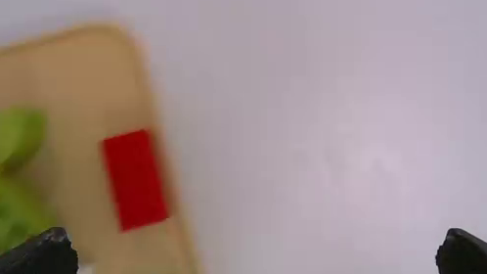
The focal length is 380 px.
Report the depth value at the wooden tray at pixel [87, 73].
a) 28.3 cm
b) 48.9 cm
a
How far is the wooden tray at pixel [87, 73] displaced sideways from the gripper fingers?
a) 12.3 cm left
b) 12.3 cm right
a
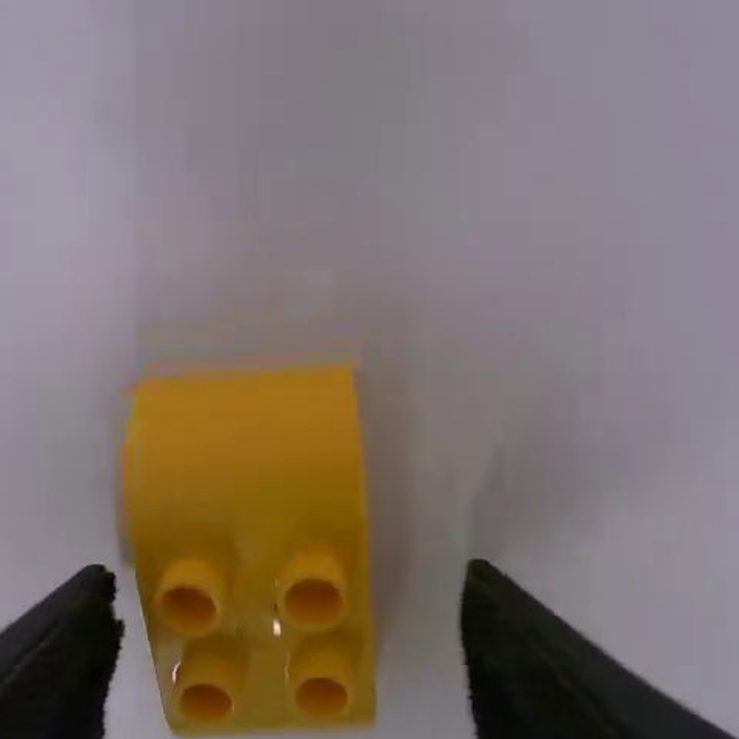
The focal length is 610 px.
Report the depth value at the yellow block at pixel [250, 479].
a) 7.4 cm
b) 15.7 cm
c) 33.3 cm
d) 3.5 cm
a
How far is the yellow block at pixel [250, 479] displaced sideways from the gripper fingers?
0.5 cm left.
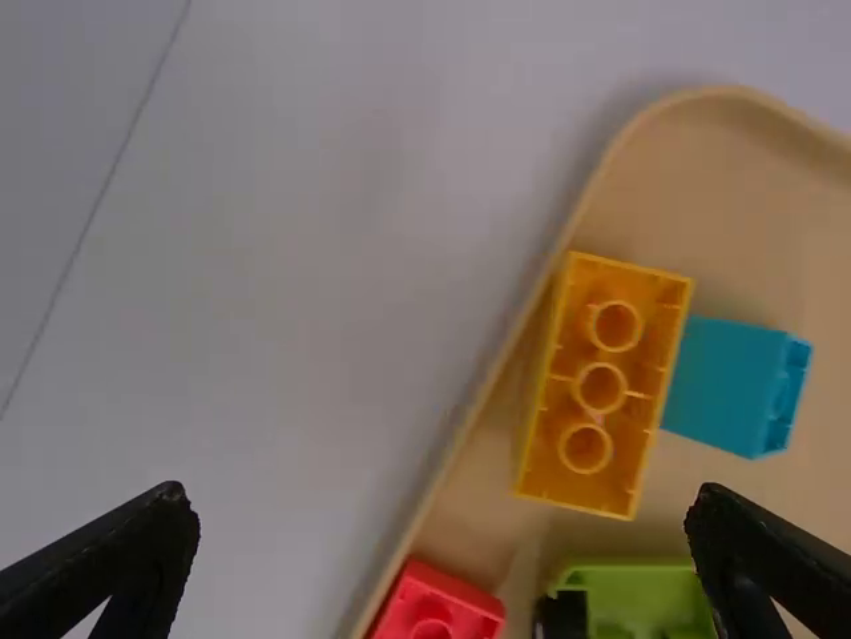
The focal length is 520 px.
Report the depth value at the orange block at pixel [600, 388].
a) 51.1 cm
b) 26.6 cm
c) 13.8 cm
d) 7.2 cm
c
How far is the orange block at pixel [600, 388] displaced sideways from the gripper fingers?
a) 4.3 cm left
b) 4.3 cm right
b
